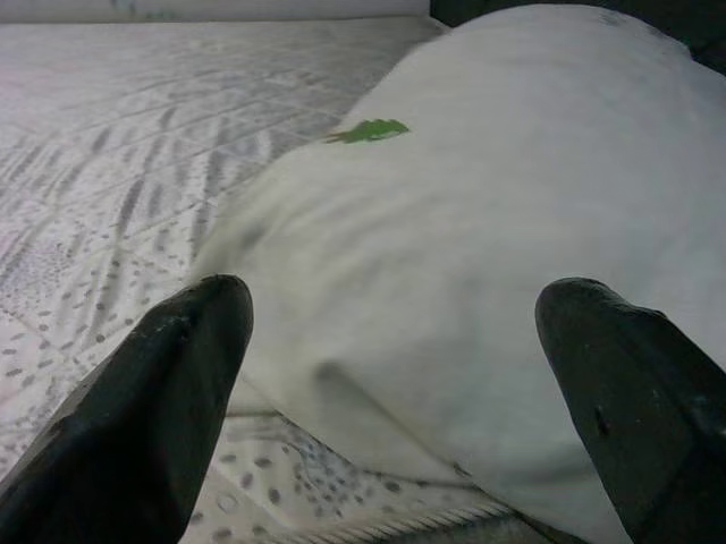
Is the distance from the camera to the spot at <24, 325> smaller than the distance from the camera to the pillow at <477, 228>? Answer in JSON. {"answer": false}
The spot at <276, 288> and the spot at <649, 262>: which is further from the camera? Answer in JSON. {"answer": "spot at <276, 288>"}
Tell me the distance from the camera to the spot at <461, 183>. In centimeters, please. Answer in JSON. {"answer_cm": 23.2}
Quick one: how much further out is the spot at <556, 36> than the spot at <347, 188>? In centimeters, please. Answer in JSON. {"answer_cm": 9.7}
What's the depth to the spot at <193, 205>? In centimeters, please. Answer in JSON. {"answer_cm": 46.6}
